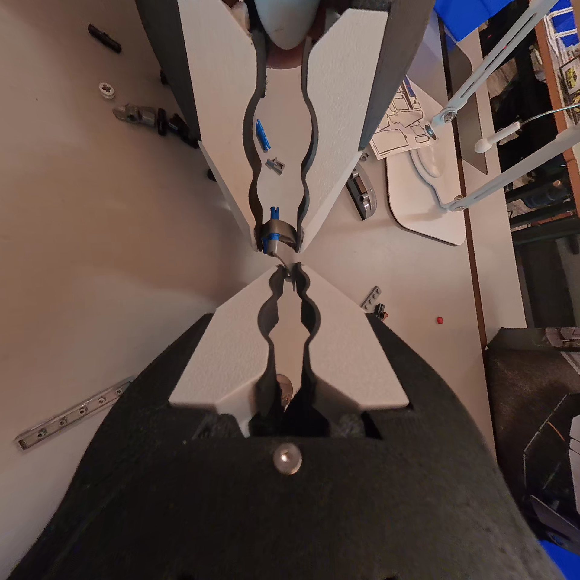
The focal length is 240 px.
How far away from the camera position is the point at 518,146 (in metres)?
1.63

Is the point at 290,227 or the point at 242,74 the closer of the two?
the point at 242,74

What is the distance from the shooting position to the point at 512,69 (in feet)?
6.79

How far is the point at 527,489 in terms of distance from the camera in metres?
0.29

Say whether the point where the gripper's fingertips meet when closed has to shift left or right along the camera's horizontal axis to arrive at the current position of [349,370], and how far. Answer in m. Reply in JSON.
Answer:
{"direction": "right", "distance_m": 0.017}

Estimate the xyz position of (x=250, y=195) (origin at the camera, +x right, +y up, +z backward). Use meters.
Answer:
(-0.020, 0.049, -0.125)

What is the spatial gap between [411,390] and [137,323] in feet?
0.47

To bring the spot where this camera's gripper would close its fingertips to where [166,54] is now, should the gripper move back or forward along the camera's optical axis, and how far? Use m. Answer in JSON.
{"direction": "back", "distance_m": 0.065}

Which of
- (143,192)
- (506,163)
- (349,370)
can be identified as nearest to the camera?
(349,370)

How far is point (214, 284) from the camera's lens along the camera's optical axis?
167 millimetres

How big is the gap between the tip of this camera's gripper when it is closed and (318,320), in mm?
67

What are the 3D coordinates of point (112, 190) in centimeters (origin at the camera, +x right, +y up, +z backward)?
(-10.6, 5.9, -14.5)

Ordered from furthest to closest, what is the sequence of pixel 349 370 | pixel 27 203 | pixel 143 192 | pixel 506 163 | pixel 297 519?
pixel 506 163 > pixel 143 192 > pixel 27 203 > pixel 349 370 > pixel 297 519

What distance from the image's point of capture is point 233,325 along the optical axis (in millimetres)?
88

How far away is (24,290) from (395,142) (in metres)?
0.35

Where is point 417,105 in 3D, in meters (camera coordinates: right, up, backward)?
(0.175, 0.254, -0.335)

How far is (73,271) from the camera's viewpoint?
0.427 ft

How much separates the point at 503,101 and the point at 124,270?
8.511 ft

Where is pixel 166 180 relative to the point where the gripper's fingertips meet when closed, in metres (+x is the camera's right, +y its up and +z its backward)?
(-0.082, 0.058, -0.009)

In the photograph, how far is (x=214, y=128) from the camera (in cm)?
10.2

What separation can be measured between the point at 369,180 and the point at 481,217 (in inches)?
10.92

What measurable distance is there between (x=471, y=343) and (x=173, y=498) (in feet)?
1.28

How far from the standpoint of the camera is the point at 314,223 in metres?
0.13

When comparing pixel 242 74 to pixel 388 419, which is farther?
pixel 242 74

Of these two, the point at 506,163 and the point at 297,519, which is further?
the point at 506,163

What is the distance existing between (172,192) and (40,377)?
0.12 m

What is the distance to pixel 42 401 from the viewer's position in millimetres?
117
